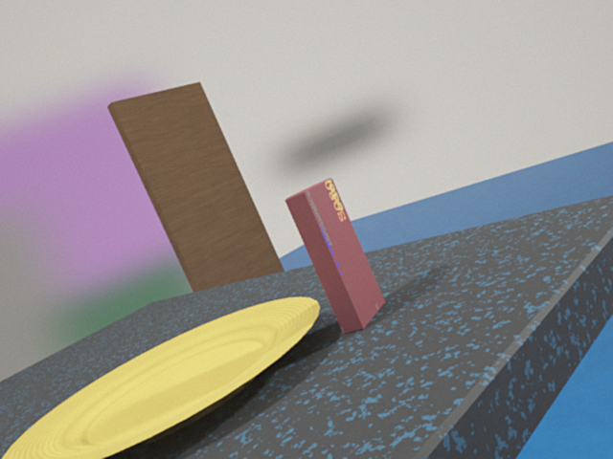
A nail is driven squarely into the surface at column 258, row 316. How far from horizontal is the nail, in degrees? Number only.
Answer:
79
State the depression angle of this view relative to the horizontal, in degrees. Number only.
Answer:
5
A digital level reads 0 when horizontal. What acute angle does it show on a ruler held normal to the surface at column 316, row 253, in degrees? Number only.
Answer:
0
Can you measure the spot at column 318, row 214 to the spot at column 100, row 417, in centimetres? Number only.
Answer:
17.0
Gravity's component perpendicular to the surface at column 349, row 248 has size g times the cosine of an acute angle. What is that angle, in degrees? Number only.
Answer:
90
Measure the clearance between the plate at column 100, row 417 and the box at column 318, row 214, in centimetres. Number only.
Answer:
0.8
